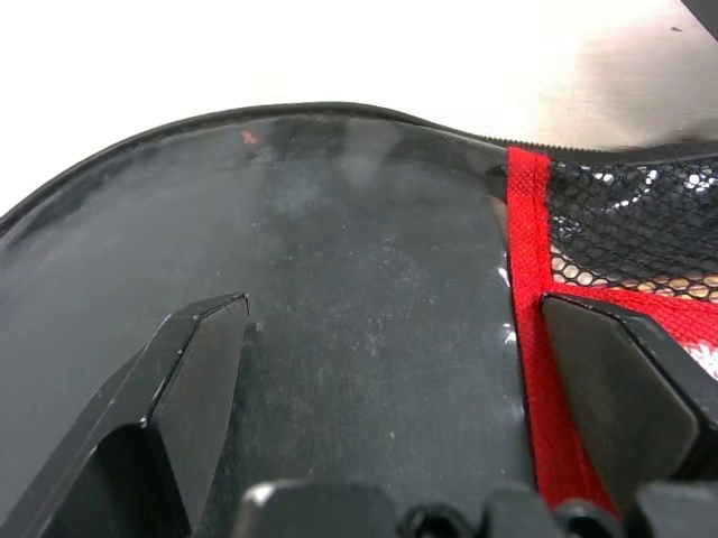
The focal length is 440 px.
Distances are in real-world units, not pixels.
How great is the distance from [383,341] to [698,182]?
0.091 meters

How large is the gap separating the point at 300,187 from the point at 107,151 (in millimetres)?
65

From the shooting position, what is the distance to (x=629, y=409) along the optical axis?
0.235 feet

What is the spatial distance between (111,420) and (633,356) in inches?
3.09

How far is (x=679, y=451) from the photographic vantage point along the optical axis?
0.201 feet

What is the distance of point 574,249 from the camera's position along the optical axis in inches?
4.37

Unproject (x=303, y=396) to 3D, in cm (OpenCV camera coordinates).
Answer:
(-1.2, 2.8, 10.0)

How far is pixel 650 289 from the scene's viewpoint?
0.103m

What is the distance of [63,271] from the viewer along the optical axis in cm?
12.2

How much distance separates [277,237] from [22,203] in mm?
82

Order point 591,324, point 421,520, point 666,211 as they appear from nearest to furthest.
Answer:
point 421,520
point 591,324
point 666,211

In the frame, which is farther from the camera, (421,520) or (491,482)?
(491,482)

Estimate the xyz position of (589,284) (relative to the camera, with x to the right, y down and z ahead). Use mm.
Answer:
(55, 3, 105)

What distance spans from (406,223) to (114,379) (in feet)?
0.269

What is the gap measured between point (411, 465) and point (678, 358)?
0.052 m

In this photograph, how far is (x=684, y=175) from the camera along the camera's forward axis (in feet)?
0.373

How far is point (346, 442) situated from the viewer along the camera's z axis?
95mm

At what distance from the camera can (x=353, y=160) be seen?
134 mm

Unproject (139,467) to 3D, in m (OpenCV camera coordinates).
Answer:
(-0.030, 0.027, 0.060)

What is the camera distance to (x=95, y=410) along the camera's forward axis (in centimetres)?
6.0

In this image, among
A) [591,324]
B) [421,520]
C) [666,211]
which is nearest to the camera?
[421,520]

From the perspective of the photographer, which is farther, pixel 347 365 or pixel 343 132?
pixel 343 132
